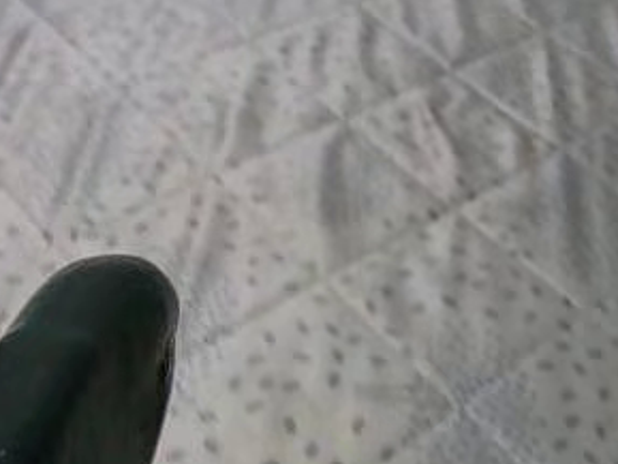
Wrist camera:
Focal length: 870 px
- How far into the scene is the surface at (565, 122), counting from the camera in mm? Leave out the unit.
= 566
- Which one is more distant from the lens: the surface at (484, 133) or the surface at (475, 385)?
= surface at (484, 133)
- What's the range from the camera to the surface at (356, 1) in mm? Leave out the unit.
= 642
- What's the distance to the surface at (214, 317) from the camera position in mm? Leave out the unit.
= 439
